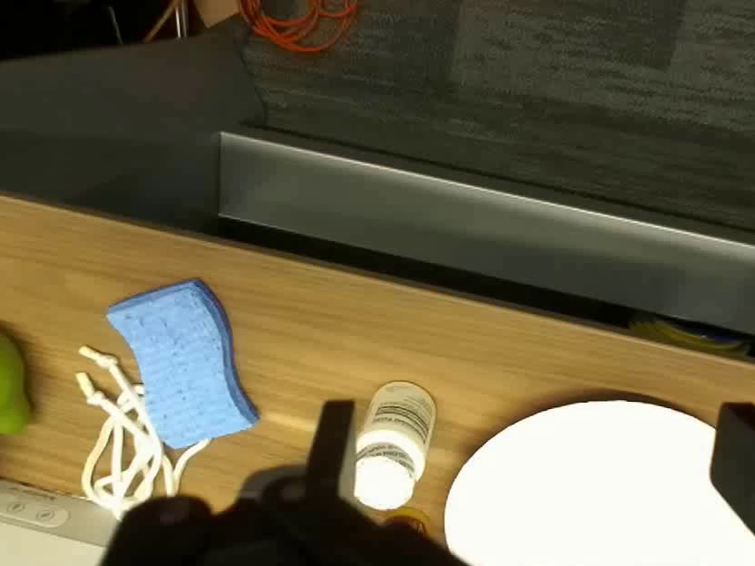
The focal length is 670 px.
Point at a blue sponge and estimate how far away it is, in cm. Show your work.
Location: (171, 322)
Opposite edges: (158, 289), (207, 438)
Apparent size = √((207 − 158)² + (438 − 289)²) = 157 px
True size ≈ 11.3 cm
Distance = focal length × true size ÷ apparent size = 670 × 11.3 ÷ 157 = 48.2 cm
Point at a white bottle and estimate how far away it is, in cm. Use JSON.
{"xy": [393, 439], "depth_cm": 39.5}
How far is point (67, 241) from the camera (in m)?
0.457
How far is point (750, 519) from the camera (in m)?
0.143
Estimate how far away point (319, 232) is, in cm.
138.2
